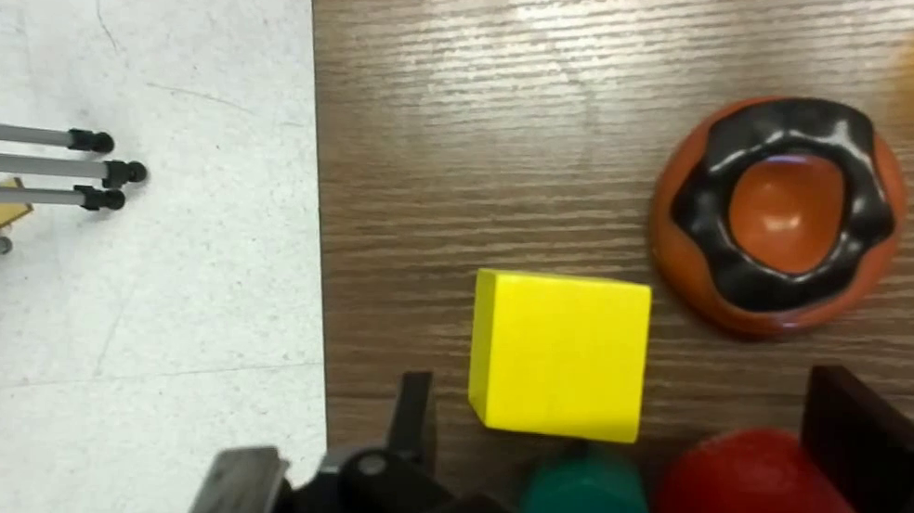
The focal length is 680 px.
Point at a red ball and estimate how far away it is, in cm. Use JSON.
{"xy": [746, 489], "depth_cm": 16.1}
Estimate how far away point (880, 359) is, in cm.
18.6
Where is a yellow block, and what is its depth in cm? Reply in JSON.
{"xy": [560, 327], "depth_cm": 17.0}
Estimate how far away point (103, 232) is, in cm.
96.8
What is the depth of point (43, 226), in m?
0.977
